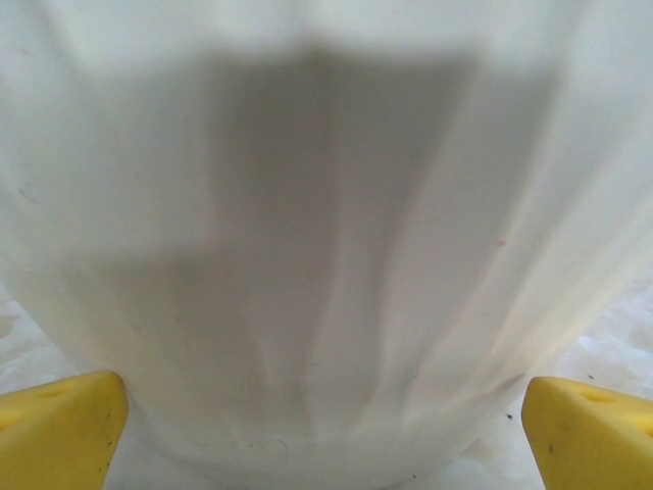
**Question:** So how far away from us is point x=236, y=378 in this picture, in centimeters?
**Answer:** About 8.0 centimeters

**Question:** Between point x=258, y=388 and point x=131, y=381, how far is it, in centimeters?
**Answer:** About 3.3 centimeters

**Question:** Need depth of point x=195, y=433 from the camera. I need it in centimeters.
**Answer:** About 10.4 centimeters

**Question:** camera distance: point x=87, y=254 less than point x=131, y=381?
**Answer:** Yes

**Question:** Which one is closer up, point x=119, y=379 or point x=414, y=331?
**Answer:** Point x=414, y=331

